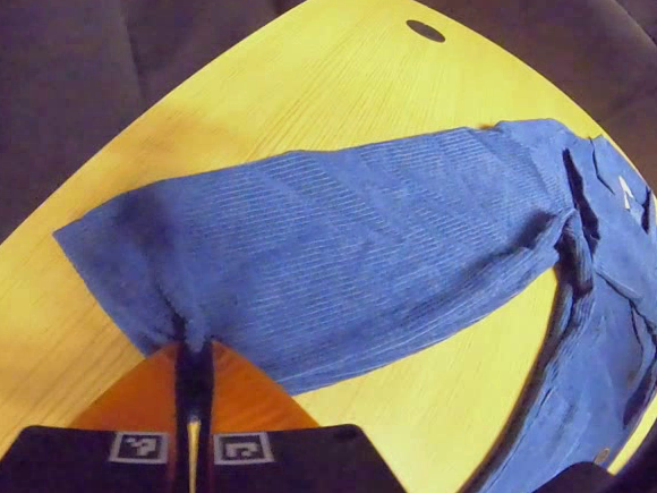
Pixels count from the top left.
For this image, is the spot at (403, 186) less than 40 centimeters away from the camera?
Yes.
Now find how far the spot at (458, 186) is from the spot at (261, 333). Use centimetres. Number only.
19.2
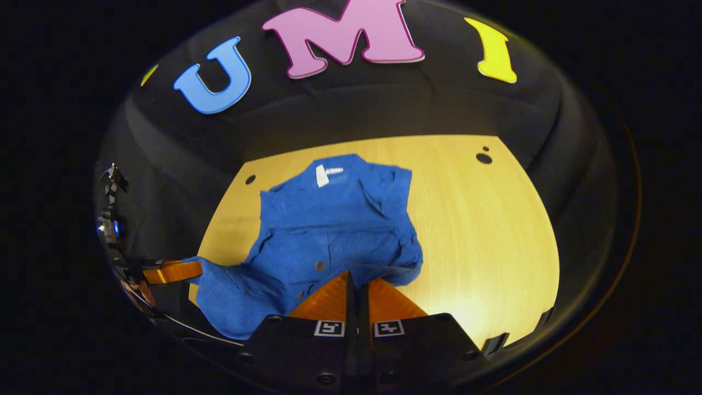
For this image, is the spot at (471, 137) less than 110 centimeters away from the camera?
Yes.
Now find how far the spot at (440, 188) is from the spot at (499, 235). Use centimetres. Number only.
19.7
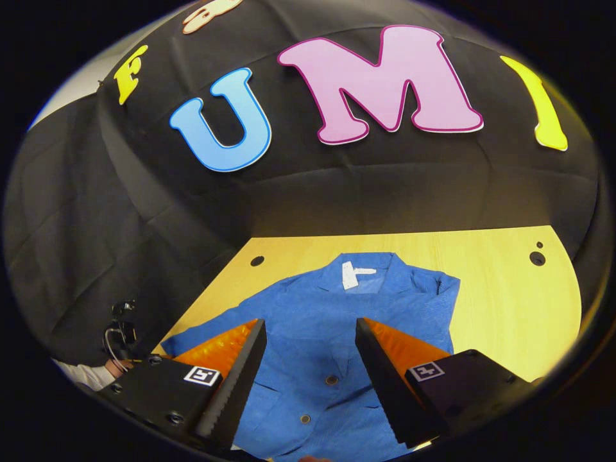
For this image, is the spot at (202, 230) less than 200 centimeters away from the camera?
Yes.
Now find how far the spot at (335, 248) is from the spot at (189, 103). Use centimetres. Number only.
66.4
